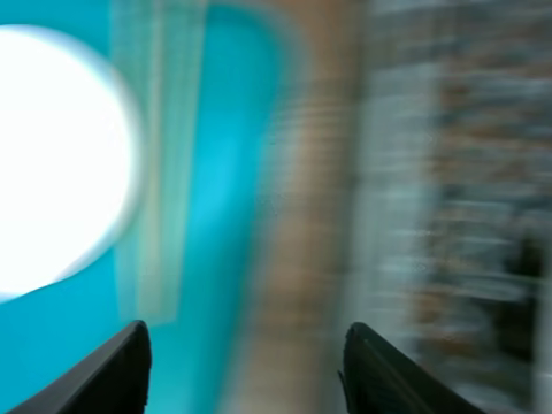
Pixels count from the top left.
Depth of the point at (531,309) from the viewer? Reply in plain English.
The estimated depth of the point at (531,309) from the camera is 29.1 cm.

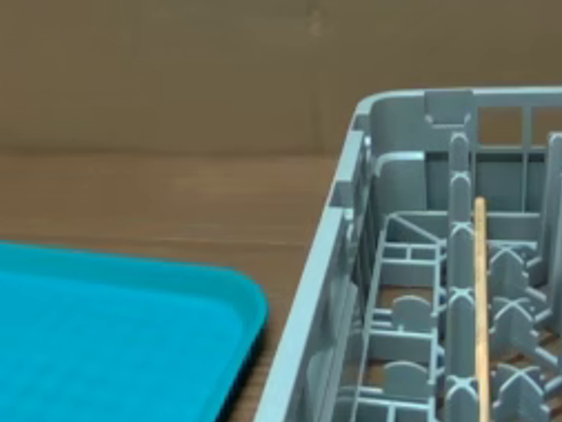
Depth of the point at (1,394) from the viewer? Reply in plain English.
The estimated depth of the point at (1,394) from the camera is 38.8 cm.

